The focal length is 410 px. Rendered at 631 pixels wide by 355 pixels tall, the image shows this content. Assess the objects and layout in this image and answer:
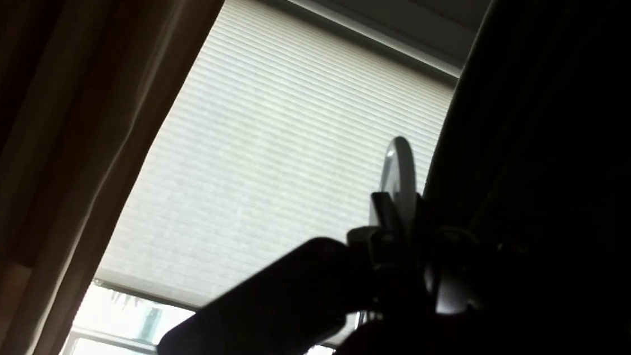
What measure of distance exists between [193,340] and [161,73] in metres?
1.06

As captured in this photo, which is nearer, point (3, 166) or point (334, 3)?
point (3, 166)

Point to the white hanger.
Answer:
(405, 170)

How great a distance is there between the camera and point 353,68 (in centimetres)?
129.0

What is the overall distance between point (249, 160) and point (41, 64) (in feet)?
1.75

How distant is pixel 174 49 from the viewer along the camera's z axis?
1052 mm

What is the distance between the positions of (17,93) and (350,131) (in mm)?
843

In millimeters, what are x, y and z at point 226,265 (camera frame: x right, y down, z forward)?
(-250, 249, 1169)

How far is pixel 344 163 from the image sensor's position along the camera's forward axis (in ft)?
4.14

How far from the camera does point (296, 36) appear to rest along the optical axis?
1250 millimetres

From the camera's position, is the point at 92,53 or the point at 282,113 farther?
the point at 282,113

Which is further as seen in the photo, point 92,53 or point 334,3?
point 334,3

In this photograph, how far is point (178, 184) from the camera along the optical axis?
1.15 meters

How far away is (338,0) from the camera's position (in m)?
1.28

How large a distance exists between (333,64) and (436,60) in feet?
1.15

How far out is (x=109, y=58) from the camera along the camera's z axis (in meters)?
0.96

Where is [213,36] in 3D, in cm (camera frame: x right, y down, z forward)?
(-29.2, -40.7, 119.0)

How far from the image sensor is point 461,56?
1.38 meters
